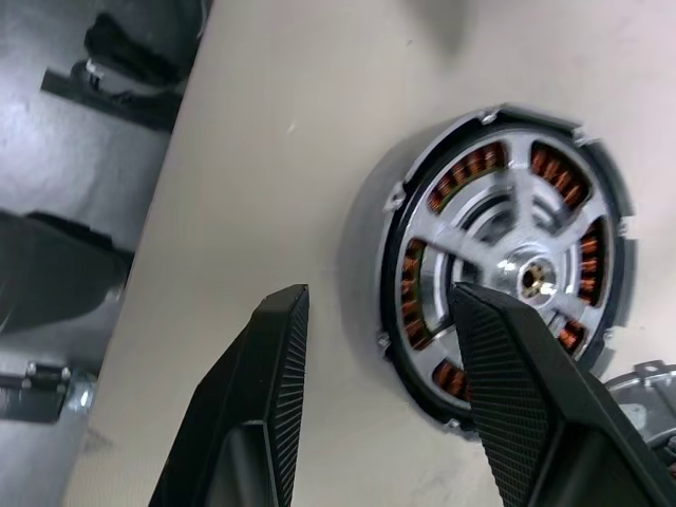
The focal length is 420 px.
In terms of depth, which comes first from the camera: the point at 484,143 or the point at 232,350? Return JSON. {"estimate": "point at 232,350"}
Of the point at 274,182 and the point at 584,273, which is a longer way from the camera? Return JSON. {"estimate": "point at 584,273"}
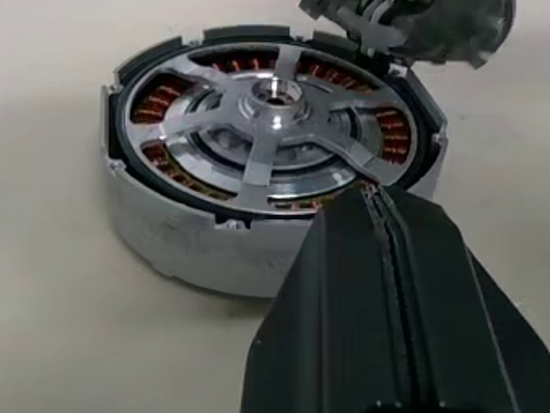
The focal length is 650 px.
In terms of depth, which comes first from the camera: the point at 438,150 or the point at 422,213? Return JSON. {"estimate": "point at 422,213"}
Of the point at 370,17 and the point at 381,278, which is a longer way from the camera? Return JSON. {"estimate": "point at 370,17"}
